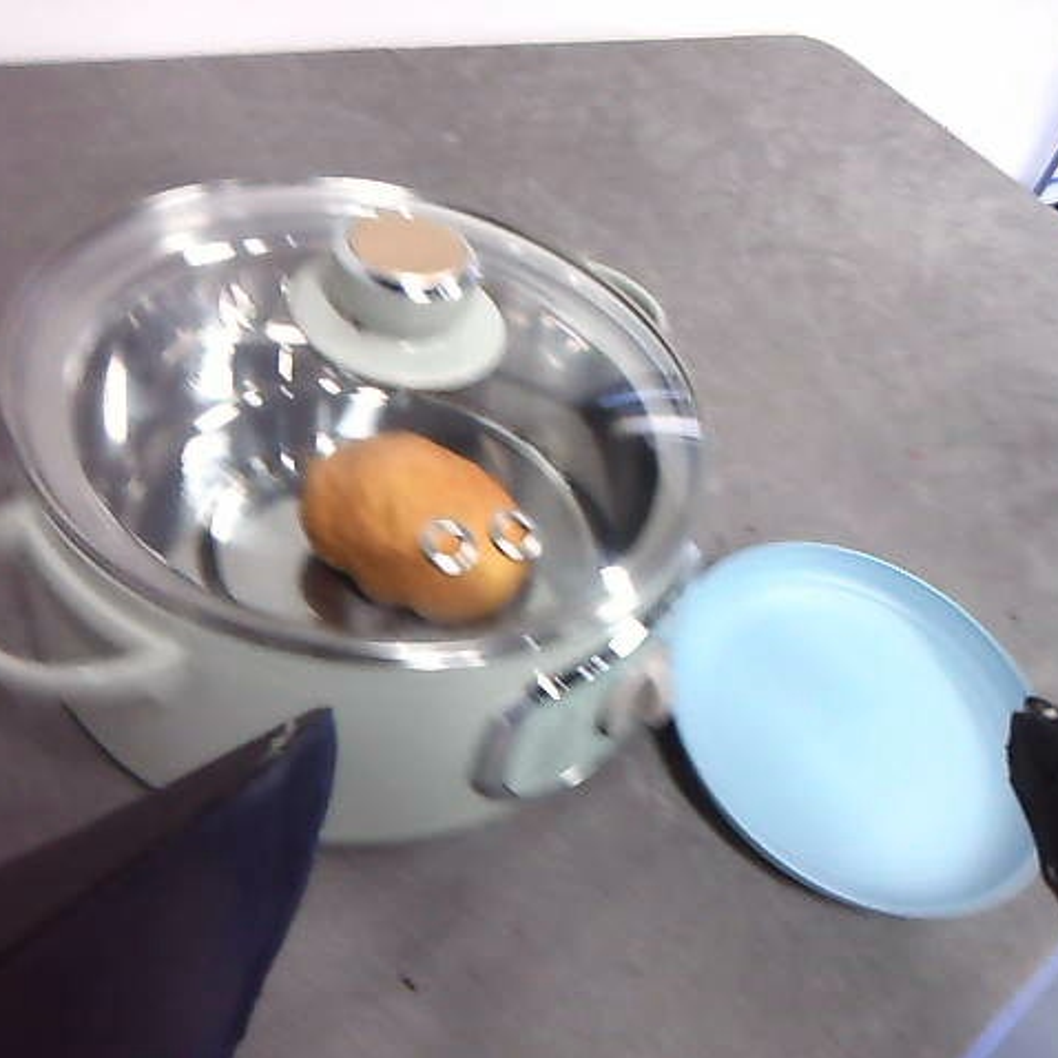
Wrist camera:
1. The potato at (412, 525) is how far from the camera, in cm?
Estimated at 36.7 cm.
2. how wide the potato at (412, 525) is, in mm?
roughly 65 mm
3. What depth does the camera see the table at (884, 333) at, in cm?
75.8 cm or so.
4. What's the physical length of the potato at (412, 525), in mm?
My estimate is 95 mm.
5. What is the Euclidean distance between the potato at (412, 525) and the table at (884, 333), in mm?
About 488 mm apart.
